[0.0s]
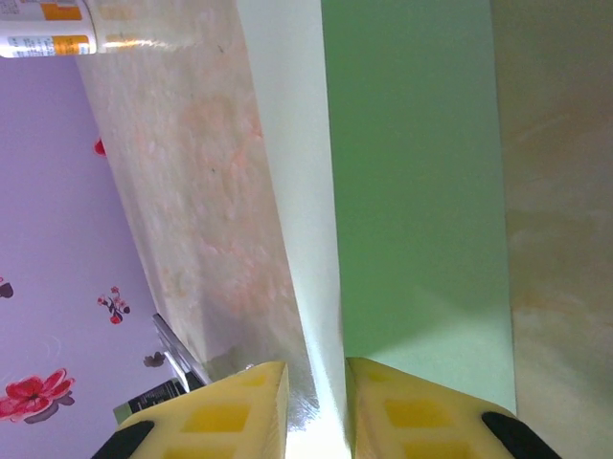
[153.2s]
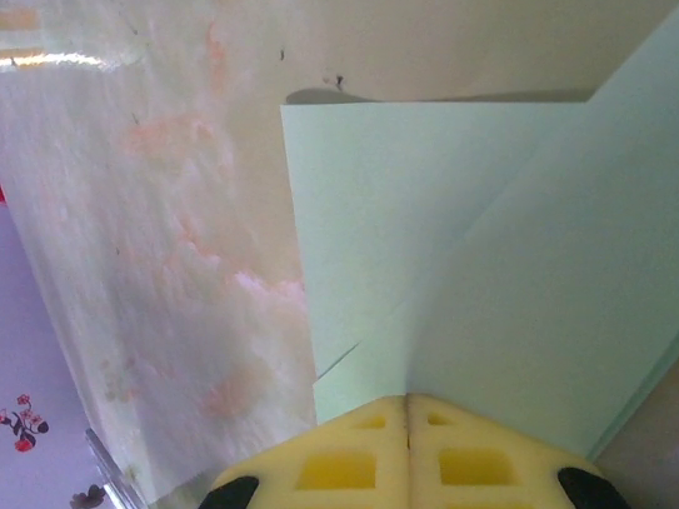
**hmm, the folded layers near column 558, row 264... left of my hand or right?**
Right.

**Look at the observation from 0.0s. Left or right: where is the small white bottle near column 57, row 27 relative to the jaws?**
Left.

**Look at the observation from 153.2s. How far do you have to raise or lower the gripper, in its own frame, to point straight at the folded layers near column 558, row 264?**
Up: 41 millimetres.

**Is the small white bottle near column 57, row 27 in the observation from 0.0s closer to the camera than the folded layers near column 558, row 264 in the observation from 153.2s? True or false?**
False.

